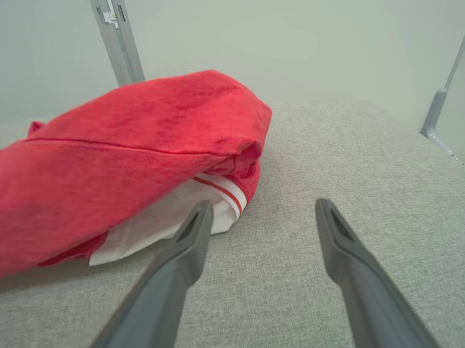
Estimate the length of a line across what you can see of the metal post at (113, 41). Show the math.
Real size ≈ 7.7 cm
Edge pixels: (103, 44), (133, 36)
Size in the image = sqrt((133 - 103)^2 + (44 - 36)^2) = 31 px
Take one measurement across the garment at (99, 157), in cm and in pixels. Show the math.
Real size ≈ 10.8 cm
Edge pixels: (85, 104), (125, 256)
Size in the image = sqrt((125 - 85)^2 + (256 - 104)^2) = 157 px
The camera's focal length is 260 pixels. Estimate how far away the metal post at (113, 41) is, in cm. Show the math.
Distance from the camera = focal length * real size / size in the image = 260 * 7.7 / 31 = 64.6 cm
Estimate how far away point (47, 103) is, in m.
0.710
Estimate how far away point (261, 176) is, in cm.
27.1
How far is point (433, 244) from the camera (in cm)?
21.0
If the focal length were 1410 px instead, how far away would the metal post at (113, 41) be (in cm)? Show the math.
Distance from the camera = focal length * real size / size in the image = 1410 * 7.7 / 31 = 350.2 cm
